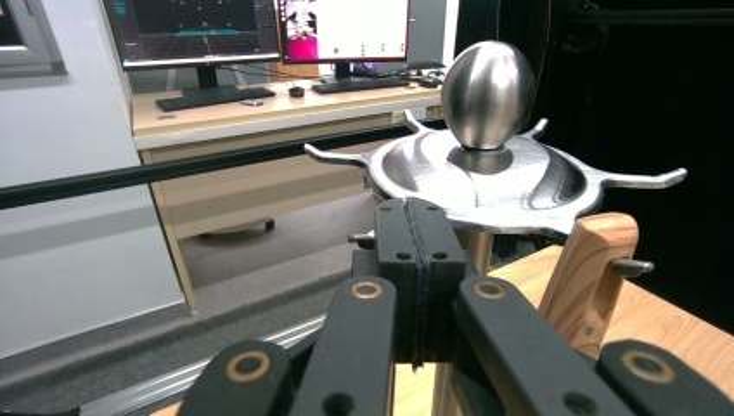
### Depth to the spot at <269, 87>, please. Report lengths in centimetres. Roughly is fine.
167 centimetres.

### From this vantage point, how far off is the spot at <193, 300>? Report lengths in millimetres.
1430 millimetres.

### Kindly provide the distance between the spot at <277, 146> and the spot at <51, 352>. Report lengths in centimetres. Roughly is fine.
105 centimetres.

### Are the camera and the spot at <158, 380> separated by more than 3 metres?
No.

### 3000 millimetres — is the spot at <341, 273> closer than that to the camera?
Yes.

